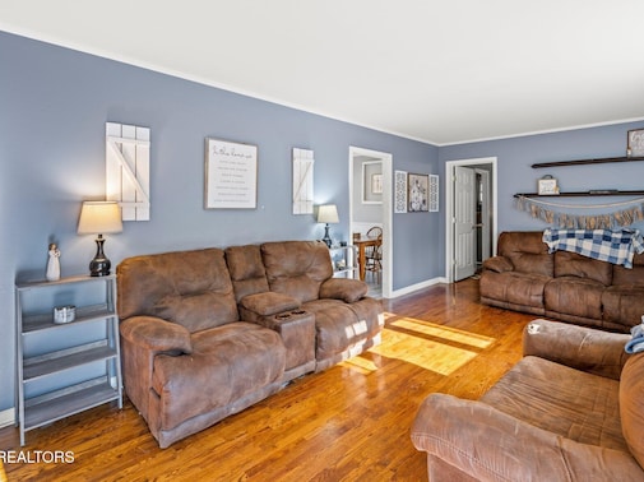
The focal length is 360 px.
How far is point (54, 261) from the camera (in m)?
2.281
